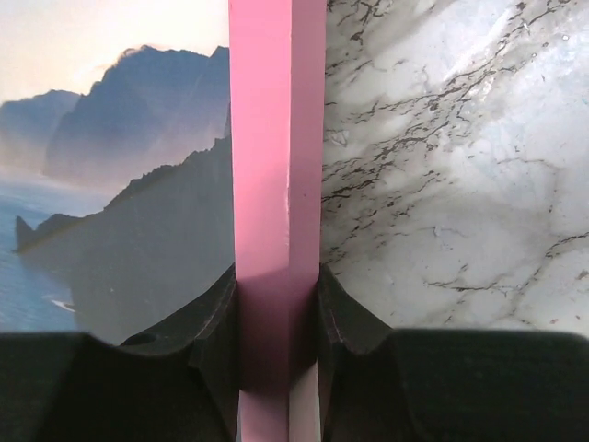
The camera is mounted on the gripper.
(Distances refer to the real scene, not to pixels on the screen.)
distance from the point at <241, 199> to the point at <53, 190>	185 mm
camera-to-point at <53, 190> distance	228 mm
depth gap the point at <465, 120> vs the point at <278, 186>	45 mm
